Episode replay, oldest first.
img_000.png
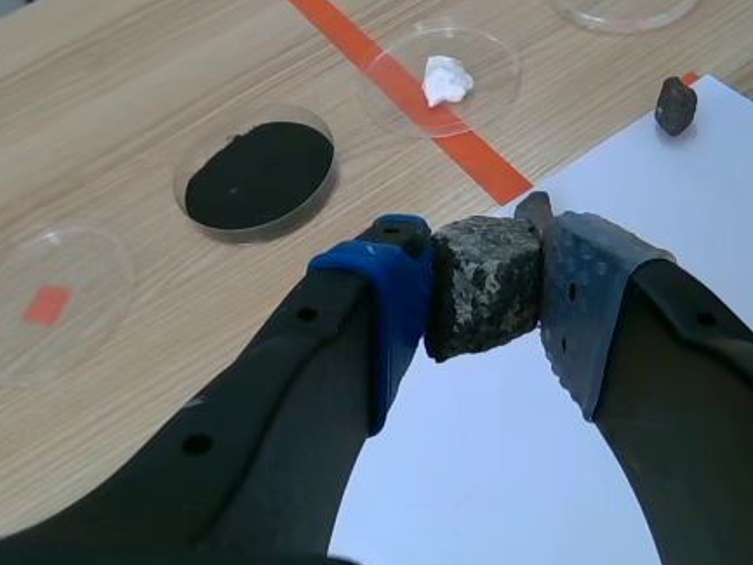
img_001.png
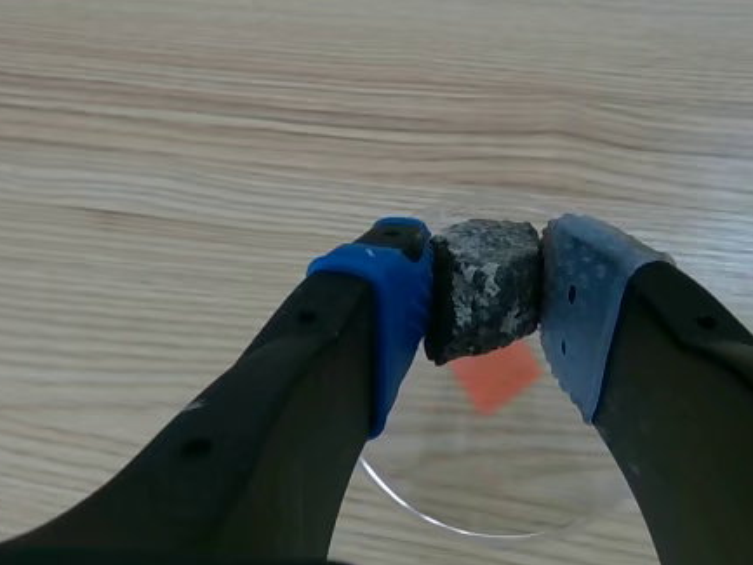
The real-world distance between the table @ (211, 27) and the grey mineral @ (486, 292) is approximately 0.16 m.
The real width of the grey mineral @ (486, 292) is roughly 0.02 m.
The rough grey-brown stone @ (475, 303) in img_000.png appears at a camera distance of 0.14 m.
